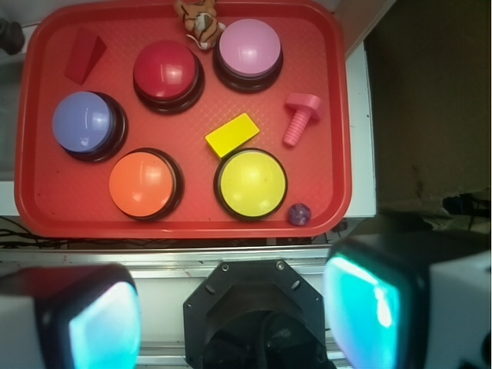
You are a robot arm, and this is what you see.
Quick check: how far is the small hot-pink toy bolt at x=298, y=117 from the pink button at x=248, y=51?
(A) 6.3 centimeters
(B) 14.5 centimeters
(C) 4.2 centimeters
(D) 9.6 centimeters
(D) 9.6 centimeters
What would you say the width of the yellow button at x=251, y=183 is?
(A) 16.0 centimeters
(B) 7.7 centimeters
(B) 7.7 centimeters
camera to the red tray distance pls
(A) 120.0 centimeters
(B) 240.0 centimeters
(C) 60.0 centimeters
(D) 30.0 centimeters
(D) 30.0 centimeters
Depth reading at the yellow button at x=251, y=183?
(A) 27.9 centimeters
(B) 13.0 centimeters
(A) 27.9 centimeters
